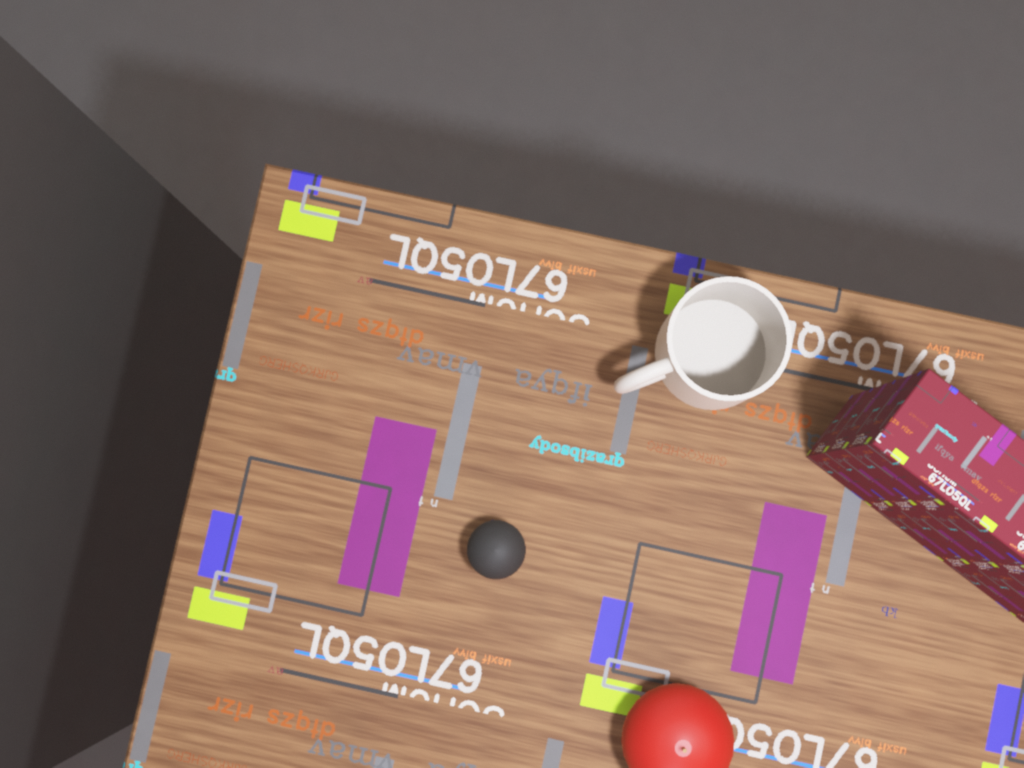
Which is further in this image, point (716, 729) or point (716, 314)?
point (716, 314)

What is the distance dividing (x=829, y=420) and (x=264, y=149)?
96.0 centimetres

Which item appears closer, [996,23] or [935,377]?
[935,377]

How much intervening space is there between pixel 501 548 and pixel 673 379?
15.8cm

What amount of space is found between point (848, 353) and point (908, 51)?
0.878 metres

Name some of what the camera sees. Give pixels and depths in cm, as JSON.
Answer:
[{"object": "mug", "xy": [718, 345], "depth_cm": 107.8}]

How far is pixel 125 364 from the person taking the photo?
1.364 m

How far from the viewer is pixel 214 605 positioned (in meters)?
1.069

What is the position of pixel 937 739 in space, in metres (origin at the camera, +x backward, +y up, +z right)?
(-1.060, -0.240, 0.287)

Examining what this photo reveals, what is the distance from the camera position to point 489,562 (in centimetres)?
103.3

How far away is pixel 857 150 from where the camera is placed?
6.014 ft

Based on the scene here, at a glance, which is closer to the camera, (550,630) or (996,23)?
(550,630)

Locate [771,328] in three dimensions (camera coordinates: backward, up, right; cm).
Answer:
(-104.0, 3.7, 17.2)

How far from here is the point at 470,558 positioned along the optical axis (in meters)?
1.043

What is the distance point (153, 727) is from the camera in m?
1.062

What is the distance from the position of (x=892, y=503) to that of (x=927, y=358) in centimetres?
13.1

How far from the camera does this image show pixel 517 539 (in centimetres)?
104.0

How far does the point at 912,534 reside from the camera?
1.056 m
